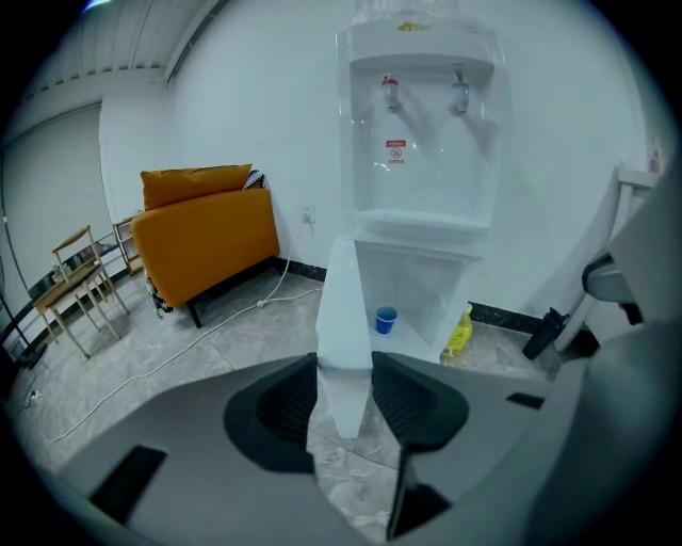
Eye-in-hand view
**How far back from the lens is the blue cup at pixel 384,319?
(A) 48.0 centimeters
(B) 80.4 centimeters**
A

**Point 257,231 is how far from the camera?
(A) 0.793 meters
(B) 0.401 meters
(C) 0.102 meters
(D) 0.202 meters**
A

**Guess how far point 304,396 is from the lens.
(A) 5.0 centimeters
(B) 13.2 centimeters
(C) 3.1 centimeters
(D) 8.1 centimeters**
D

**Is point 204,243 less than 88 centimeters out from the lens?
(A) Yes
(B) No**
A

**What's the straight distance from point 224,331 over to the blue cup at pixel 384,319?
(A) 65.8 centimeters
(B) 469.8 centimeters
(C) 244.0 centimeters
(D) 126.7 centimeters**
A

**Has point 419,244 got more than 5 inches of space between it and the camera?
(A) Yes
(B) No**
A

